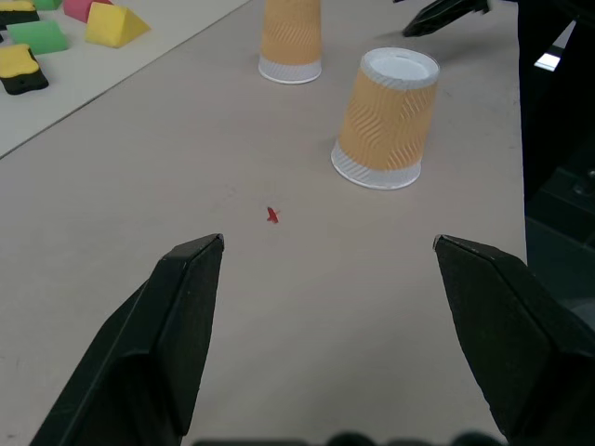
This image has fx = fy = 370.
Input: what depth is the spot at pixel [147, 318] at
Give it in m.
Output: 0.064
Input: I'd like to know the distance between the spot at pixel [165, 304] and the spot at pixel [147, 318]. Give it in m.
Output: 0.004
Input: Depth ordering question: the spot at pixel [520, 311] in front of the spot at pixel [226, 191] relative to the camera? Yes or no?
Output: Yes
